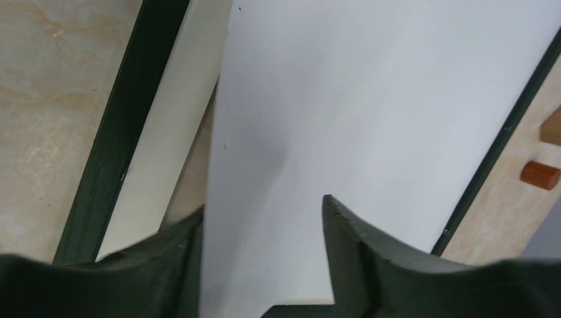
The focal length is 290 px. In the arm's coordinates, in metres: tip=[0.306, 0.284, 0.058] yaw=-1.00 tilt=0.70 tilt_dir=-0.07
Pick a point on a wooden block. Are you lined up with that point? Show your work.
Wooden block: pixel (540, 175)
Spot straight below the gripper: (252, 181)
Gap right in the image ≈ 0.378 m
Gap up in the image ≈ -0.060 m, after correcting for the viewing angle (in raw pixels, the point is above the landing spot)
Image right, in the arm's axes = (cos(yaw), sin(yaw)) = (cos(-1.00), sin(-1.00)) = (0.540, -0.841)
Image up, in the arm's axes = (-sin(yaw), cos(yaw)) = (0.841, 0.540)
Move = gap right × image right + gap up × image up = 0.378 × (0.540, -0.841) + (-0.060) × (0.841, 0.540) = (0.154, -0.350) m
Goal = tip + move = (0.306, 0.284) + (0.154, -0.350) = (0.460, -0.066) m
Distance to move = √(0.154² + (-0.350)²) = 0.382 m
Lined up (within 0.02 m)? 0.382 ≥ 0.02, so no
